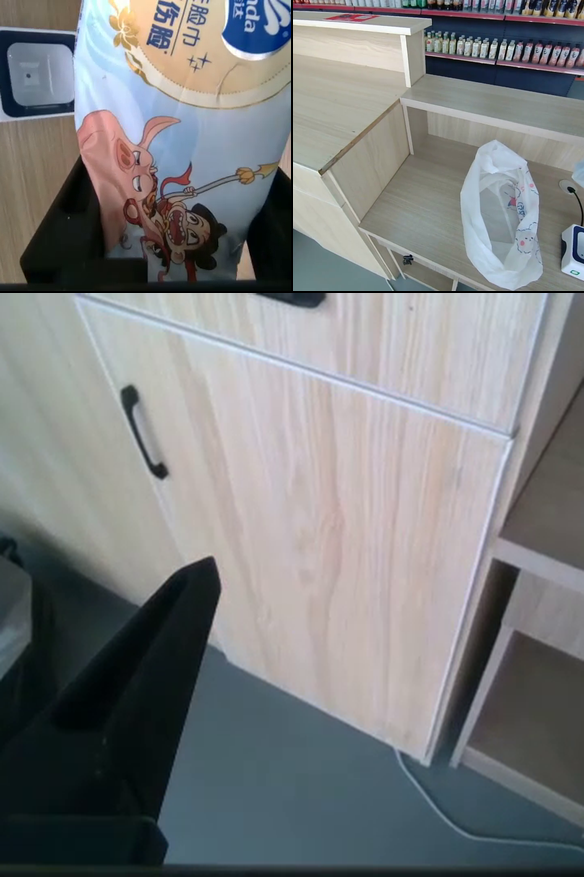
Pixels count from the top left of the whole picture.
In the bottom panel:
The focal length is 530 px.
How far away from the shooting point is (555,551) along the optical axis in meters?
0.449

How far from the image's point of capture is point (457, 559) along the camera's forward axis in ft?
1.676

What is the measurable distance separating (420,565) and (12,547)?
3.139 ft

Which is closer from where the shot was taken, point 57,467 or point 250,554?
point 250,554

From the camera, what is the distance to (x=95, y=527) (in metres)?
0.982

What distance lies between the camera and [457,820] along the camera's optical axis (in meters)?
0.961

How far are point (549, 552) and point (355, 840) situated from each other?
71.9 cm

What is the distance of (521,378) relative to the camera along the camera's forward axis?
34.7 cm

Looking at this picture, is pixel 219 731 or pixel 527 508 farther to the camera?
pixel 219 731

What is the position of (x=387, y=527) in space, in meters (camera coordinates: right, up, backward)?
(0.099, 0.057, -0.534)

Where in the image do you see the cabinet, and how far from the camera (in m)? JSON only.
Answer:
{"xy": [339, 504], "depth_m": 0.548}

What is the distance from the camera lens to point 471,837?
0.941 metres

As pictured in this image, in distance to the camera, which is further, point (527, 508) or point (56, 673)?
point (56, 673)

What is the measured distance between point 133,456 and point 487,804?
856 millimetres

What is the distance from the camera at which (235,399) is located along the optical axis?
1.721ft

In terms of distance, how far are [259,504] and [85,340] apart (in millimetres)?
243

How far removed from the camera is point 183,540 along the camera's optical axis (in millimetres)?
806

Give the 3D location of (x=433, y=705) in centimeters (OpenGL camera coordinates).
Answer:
(21.3, -18.1, -76.3)
